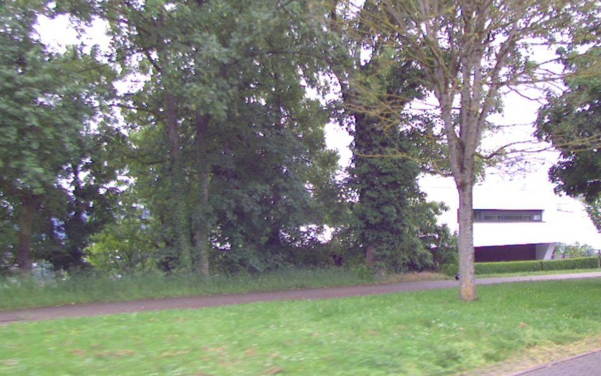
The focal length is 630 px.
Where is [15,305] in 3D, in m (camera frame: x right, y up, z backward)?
(-6.39, -2.52, -13.65)

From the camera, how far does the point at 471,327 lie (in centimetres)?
904

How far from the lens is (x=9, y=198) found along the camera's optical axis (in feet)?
56.4

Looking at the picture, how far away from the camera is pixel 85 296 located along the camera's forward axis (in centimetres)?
1496

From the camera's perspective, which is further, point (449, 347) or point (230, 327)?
point (230, 327)

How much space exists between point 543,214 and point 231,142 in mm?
39601

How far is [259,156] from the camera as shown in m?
21.4

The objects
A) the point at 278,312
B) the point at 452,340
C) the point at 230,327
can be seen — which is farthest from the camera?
the point at 278,312

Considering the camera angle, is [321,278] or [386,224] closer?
[321,278]

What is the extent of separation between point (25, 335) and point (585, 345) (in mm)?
7852

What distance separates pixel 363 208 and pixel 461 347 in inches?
642

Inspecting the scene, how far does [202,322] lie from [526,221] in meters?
47.1

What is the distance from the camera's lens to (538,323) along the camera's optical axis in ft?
32.3

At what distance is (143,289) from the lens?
16.3 m

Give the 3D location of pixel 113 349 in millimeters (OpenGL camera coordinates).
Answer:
(-2189, -1809, -7129)

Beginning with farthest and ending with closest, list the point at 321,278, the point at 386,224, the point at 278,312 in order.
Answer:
the point at 386,224 → the point at 321,278 → the point at 278,312

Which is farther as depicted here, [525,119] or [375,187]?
[375,187]

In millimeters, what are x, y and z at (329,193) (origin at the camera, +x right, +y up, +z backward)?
(1127, -214, -24600)

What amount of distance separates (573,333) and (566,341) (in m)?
0.57

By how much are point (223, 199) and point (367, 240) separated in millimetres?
7339

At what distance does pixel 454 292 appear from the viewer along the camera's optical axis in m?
15.6

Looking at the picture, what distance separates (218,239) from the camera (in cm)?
2024

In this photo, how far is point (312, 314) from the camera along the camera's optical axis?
33.6ft
